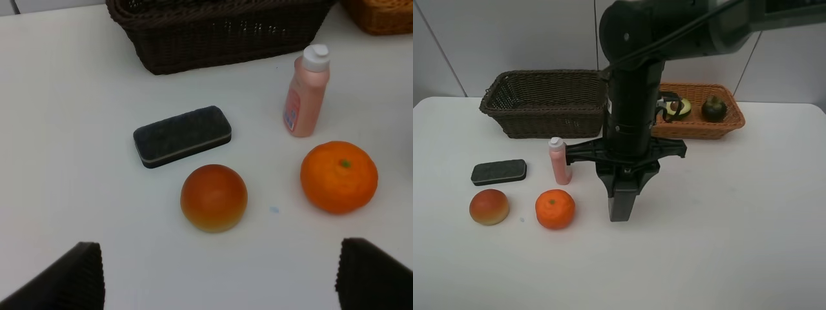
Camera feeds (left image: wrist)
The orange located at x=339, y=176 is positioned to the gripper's right.
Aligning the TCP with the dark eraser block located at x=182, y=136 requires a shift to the left.
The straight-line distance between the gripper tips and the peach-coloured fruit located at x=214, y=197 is 21.4 cm.
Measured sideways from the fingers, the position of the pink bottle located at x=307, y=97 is 9.4 cm to the right.
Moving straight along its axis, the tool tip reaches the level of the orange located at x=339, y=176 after 21.4 cm.
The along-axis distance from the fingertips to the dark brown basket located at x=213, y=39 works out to 38.7 cm.
